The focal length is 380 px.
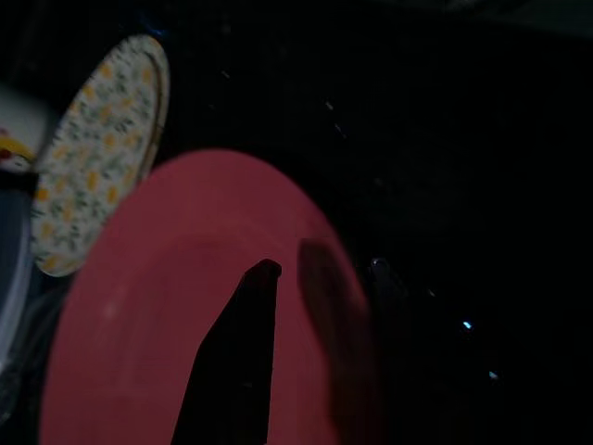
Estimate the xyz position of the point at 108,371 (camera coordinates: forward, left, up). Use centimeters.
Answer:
(22.1, 11.4, -9.0)

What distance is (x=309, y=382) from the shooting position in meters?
0.13

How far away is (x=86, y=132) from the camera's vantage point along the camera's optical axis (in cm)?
33.9

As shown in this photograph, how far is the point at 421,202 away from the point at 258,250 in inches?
2.57

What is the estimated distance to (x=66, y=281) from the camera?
11.85 inches

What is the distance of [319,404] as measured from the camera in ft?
0.41

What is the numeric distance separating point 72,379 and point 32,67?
367 millimetres

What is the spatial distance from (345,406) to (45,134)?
1.291ft

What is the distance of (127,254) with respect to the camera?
0.22 metres

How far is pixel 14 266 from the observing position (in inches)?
13.50

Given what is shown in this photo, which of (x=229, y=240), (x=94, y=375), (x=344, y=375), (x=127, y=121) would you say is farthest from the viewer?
(x=127, y=121)

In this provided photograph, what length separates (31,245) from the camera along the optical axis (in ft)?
1.15

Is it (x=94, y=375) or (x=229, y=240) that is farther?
(x=94, y=375)

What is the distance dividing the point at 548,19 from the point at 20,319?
0.41 meters

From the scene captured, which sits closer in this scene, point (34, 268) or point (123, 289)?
point (123, 289)

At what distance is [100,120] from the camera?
12.92 inches

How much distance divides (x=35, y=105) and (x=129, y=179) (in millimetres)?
192

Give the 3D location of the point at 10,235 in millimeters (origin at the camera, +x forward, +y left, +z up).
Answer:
(363, 282, -15)

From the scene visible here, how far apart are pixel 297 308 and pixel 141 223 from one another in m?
0.13

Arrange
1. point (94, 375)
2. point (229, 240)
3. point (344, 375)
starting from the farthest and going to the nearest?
1. point (94, 375)
2. point (229, 240)
3. point (344, 375)

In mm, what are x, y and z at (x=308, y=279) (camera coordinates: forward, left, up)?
(128, -2, -20)

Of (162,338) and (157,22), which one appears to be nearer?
(162,338)

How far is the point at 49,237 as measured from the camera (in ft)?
1.06
